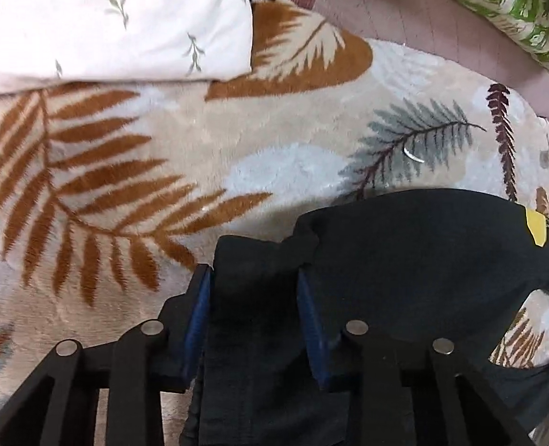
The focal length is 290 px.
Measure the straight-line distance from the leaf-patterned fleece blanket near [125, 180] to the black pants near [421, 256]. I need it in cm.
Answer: Roughly 17.1 centimetres
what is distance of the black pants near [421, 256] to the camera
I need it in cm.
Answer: Roughly 15.8 centimetres
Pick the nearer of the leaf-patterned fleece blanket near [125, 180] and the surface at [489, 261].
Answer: The leaf-patterned fleece blanket near [125, 180]
